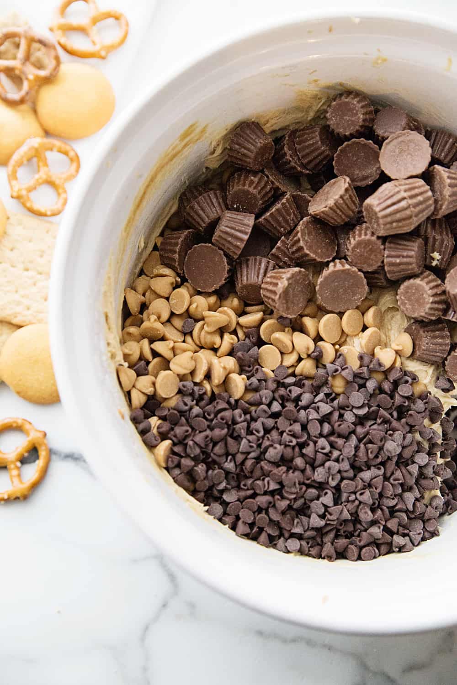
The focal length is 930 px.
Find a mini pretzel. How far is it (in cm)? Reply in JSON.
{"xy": [42, 173], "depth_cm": 47.1}
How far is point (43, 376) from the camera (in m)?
0.460
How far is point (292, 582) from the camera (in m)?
0.386
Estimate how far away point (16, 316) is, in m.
0.470
